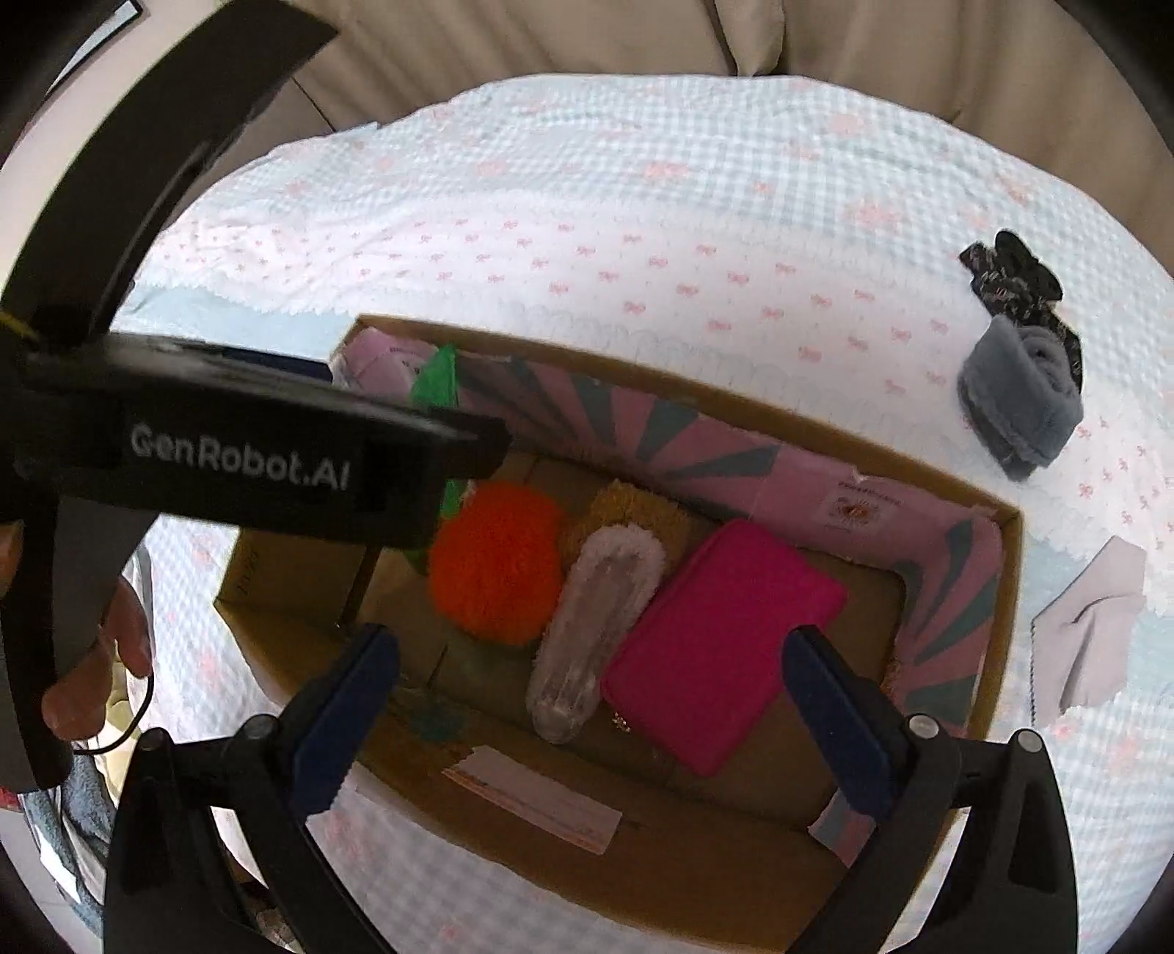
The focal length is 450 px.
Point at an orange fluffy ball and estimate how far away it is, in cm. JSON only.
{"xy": [499, 573], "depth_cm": 18.9}
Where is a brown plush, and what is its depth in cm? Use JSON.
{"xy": [630, 514], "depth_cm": 18.6}
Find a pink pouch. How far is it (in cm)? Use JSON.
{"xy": [720, 646], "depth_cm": 16.3}
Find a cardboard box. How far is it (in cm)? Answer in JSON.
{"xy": [734, 851], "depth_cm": 13.3}
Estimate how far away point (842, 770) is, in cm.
7.0
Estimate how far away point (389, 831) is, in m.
0.202
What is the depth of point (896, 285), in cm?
24.4
